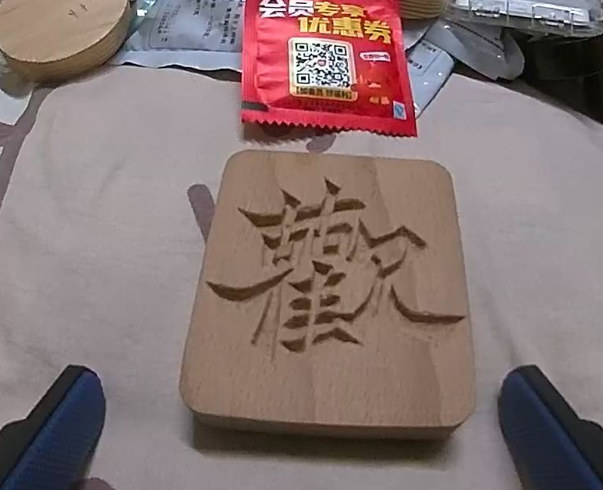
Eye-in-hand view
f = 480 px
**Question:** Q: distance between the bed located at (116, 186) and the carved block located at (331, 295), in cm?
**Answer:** ~7.9 cm

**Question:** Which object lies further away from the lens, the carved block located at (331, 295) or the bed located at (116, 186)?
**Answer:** The bed

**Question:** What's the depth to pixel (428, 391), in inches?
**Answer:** ~3.7 in

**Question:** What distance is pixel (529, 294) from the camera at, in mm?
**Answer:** ~122 mm

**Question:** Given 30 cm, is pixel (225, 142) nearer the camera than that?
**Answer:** Yes

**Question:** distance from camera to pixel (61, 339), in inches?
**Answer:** ~4.2 in

